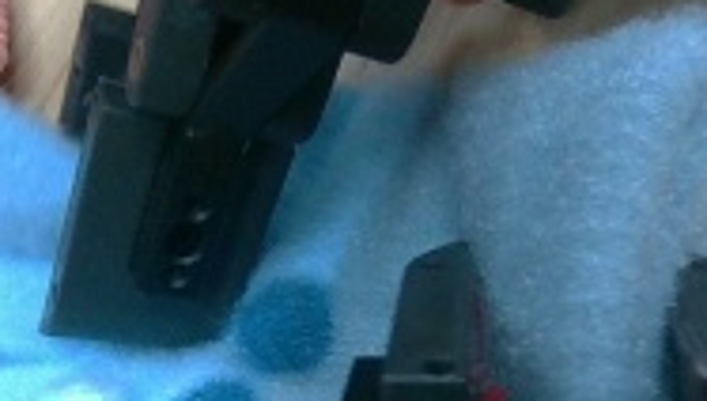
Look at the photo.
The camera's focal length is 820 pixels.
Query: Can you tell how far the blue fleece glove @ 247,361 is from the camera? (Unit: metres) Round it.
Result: 0.11 metres
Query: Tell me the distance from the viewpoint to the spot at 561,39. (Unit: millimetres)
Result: 147 millimetres
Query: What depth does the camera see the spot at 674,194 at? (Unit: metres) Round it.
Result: 0.09 metres
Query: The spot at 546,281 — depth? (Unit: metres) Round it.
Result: 0.09 metres
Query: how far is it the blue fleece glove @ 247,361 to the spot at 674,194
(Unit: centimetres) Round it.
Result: 6 centimetres
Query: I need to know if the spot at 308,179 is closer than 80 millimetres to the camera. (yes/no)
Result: no
